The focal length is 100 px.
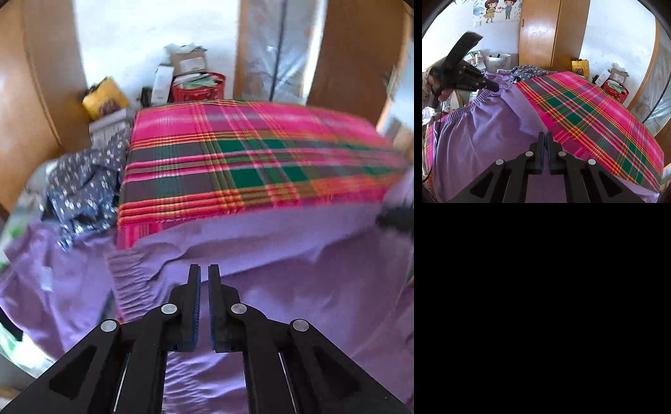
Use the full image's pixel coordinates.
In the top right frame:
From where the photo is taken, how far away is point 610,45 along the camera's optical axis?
765 mm

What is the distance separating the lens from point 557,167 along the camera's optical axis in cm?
6.7

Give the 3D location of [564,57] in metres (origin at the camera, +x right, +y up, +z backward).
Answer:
(0.228, 0.627, -1.030)

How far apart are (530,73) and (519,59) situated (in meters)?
0.799

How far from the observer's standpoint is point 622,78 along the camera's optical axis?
0.759 meters

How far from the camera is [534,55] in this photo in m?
0.943

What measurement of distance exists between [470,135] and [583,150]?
0.827ft

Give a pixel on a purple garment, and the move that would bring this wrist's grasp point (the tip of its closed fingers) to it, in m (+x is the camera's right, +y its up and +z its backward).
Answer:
[484, 132], offset (-0.132, -0.012, -0.040)

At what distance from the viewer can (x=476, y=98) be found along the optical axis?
0.236 meters

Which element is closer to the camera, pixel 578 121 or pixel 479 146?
pixel 479 146

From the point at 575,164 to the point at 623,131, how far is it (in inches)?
11.15

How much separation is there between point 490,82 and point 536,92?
0.151 m

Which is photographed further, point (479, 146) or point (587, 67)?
point (587, 67)

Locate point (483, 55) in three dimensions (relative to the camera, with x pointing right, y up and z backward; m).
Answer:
(-0.920, 0.794, -1.026)

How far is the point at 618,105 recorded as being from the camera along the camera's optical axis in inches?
12.77

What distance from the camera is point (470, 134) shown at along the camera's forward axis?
16.0 cm

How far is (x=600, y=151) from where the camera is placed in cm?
17.9

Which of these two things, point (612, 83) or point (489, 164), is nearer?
point (489, 164)
